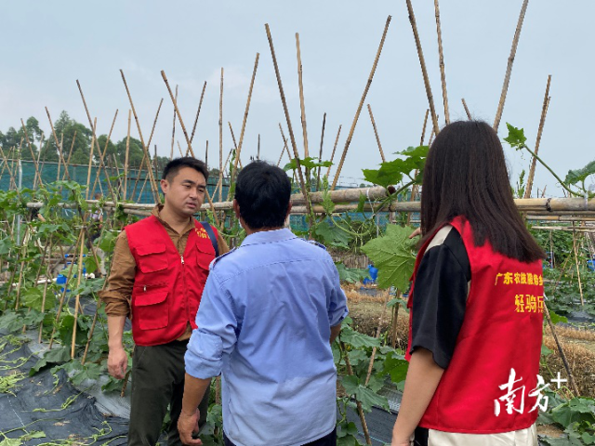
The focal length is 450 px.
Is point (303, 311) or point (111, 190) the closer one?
point (303, 311)

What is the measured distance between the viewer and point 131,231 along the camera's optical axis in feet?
7.39

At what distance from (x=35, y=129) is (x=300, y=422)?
162ft

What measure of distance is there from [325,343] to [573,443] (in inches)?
76.9

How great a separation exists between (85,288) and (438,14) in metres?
3.32

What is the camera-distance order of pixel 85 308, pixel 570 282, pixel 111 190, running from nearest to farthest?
pixel 111 190
pixel 85 308
pixel 570 282

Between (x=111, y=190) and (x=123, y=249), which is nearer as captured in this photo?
(x=123, y=249)

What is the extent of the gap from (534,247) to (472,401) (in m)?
0.41

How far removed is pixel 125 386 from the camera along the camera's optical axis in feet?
11.1

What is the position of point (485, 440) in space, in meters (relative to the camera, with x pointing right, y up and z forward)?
(0.45, -0.52, 1.08)

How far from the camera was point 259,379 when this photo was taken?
4.63ft

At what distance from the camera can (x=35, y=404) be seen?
11.7 ft

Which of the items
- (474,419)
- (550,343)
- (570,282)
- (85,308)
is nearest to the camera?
(474,419)

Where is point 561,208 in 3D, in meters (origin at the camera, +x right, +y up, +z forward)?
(0.99, 0.05, 1.70)

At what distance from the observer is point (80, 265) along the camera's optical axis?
4109 millimetres

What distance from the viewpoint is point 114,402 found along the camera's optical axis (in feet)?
11.3

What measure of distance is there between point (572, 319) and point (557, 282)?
36.0 inches

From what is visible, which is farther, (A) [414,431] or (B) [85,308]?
(B) [85,308]

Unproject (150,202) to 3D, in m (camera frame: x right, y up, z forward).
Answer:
(-4.57, 0.65, 14.09)

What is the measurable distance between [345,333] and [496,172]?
1375 millimetres

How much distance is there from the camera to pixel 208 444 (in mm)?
2385

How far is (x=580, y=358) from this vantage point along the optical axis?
451cm

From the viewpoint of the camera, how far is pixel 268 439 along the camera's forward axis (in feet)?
4.59
